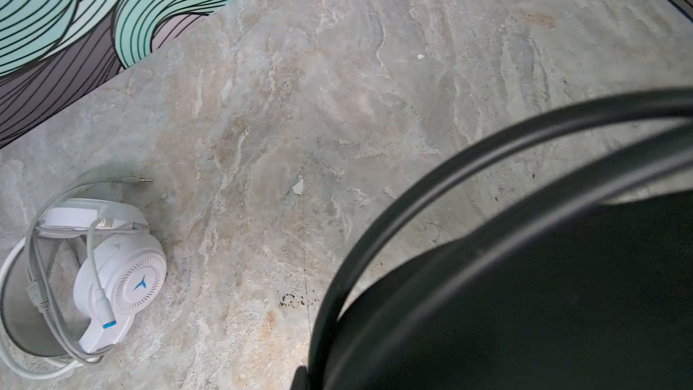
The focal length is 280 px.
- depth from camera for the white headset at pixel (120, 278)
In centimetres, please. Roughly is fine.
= 29
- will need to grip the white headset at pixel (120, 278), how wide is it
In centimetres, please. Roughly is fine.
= 16
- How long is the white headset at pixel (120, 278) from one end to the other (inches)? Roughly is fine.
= 9
